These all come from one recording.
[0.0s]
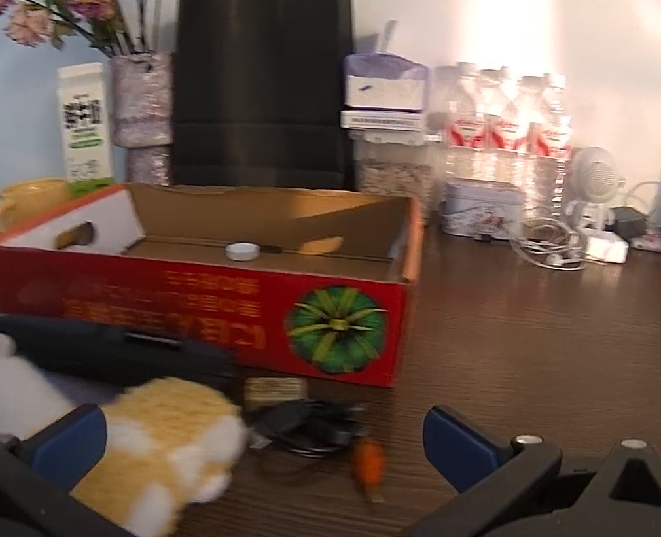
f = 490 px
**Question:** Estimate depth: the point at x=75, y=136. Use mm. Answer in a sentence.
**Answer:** Measured from the camera, the point at x=75, y=136 is 647 mm away.

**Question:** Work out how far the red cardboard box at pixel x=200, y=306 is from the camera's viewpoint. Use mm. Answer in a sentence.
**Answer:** The picture puts the red cardboard box at pixel x=200, y=306 at a depth of 295 mm.

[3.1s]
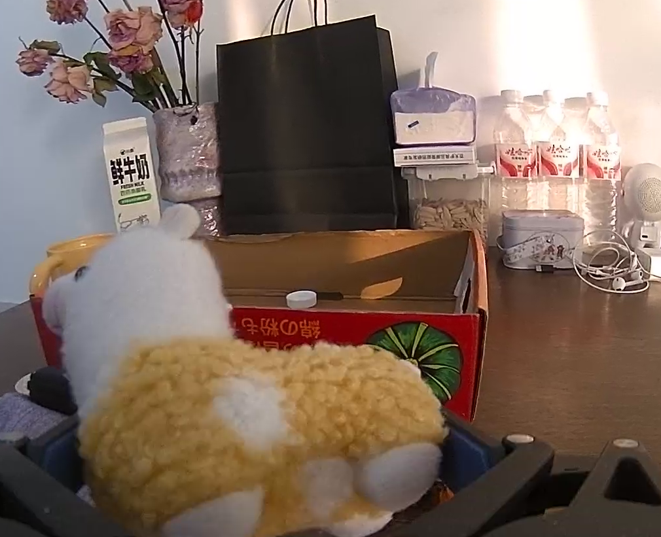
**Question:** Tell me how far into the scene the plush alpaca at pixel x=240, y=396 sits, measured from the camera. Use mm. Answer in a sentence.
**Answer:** The distance from the camera to the plush alpaca at pixel x=240, y=396 is 95 mm.

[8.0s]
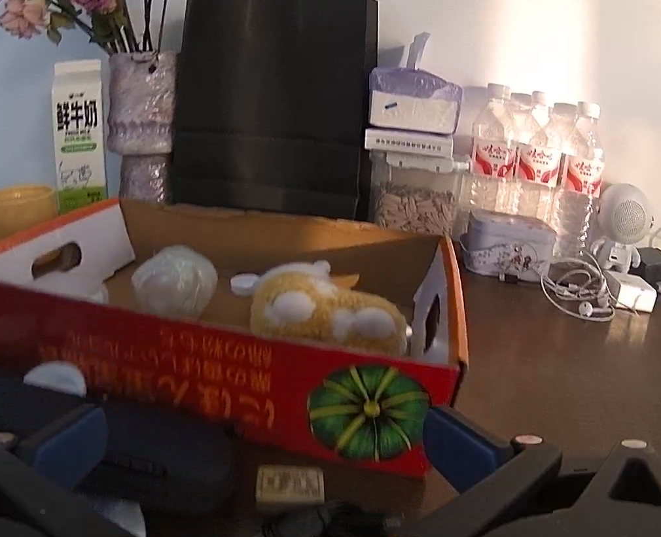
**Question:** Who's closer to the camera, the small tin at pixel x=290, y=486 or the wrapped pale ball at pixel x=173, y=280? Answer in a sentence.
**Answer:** Comparing how far the small tin at pixel x=290, y=486 and the wrapped pale ball at pixel x=173, y=280 are from the camera, the nearer is the small tin.

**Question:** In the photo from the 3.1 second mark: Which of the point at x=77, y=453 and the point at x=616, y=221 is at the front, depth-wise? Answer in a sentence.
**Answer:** Depth-wise, of the point at x=77, y=453 and the point at x=616, y=221, the nearer is the point at x=77, y=453.

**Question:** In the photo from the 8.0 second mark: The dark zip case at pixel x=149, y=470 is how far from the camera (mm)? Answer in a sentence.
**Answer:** Measured from the camera, the dark zip case at pixel x=149, y=470 is 165 mm away.

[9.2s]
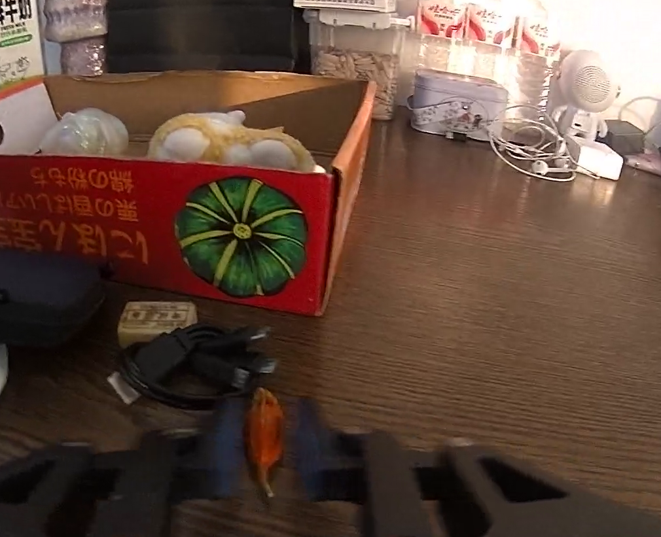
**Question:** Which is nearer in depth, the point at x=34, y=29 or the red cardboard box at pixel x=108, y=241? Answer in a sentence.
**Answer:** Measured from the camera, the closer of the point at x=34, y=29 and the red cardboard box at pixel x=108, y=241 is the red cardboard box at pixel x=108, y=241.

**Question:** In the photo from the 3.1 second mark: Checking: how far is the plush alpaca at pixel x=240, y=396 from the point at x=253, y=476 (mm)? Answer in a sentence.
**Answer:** Measured in 3D, the distance from the plush alpaca at pixel x=240, y=396 to the point at x=253, y=476 is 17 mm.

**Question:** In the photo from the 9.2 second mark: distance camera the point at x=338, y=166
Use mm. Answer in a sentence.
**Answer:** The camera sees the point at x=338, y=166 at a depth of 192 mm.

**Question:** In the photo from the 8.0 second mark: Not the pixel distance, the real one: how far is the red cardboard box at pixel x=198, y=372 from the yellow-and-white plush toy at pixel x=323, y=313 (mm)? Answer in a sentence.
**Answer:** The actual distance between the red cardboard box at pixel x=198, y=372 and the yellow-and-white plush toy at pixel x=323, y=313 is close to 95 mm.

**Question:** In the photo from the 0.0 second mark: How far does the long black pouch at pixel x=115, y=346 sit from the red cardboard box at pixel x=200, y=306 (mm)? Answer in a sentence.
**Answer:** The 3D distance between the red cardboard box at pixel x=200, y=306 and the long black pouch at pixel x=115, y=346 comes to 78 mm.

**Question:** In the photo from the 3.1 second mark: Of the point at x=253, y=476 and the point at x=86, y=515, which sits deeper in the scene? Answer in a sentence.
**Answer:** Of the point at x=253, y=476 and the point at x=86, y=515, the one sitting further away is the point at x=253, y=476.

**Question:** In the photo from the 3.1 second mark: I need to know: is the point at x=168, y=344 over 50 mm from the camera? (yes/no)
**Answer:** Yes.

